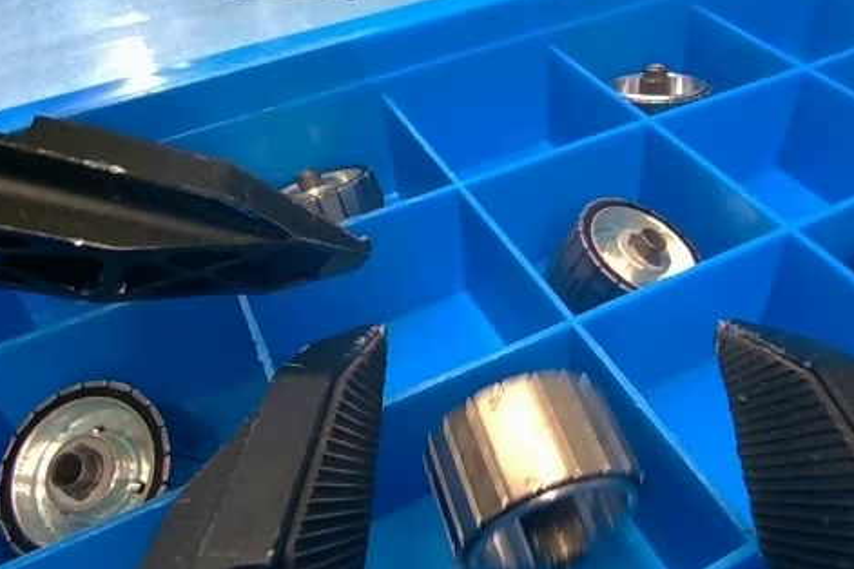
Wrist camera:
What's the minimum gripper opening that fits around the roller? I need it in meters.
0.037 meters

